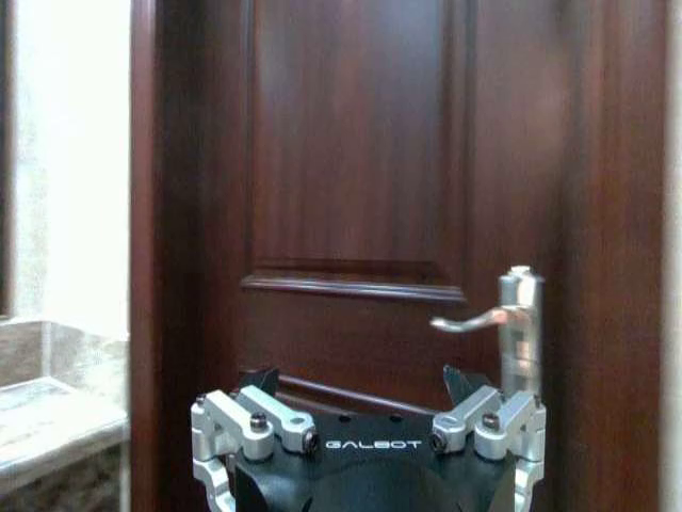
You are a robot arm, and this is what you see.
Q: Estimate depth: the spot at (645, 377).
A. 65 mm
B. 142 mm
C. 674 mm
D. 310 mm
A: D.
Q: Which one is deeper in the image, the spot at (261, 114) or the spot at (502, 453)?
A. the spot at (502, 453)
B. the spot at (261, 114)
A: B.
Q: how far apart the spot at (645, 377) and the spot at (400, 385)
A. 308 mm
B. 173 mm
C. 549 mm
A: A.
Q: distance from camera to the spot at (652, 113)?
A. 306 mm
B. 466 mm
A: A.
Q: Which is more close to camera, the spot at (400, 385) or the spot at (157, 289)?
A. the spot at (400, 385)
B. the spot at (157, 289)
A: A.
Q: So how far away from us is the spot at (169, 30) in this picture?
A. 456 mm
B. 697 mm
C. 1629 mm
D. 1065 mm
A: B.
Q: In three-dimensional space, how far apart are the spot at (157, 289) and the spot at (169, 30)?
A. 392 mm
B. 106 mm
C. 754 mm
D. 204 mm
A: A.
